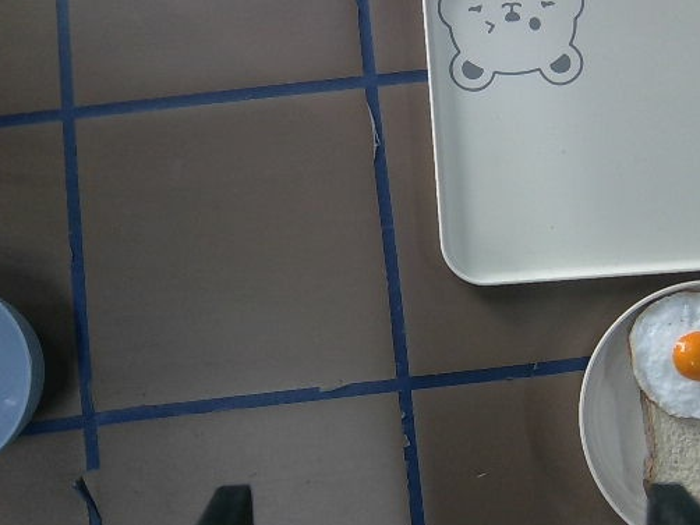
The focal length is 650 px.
> does the tool need to go right to center on the egg
yes
> How far ahead of your fingertips is the egg, counting only the way the gripper faces? No need to be exact.
30 centimetres
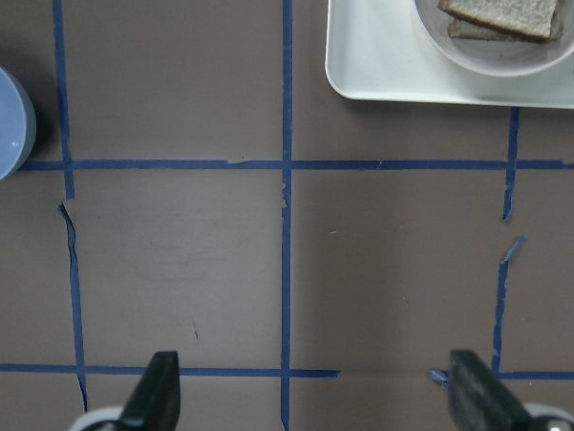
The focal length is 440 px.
> does the tool need to go right to center on the bread at x=512, y=3
yes
> How far ahead of your fingertips is the bread at x=512, y=3, counting only the way the gripper faces? No need to be exact.
29 centimetres
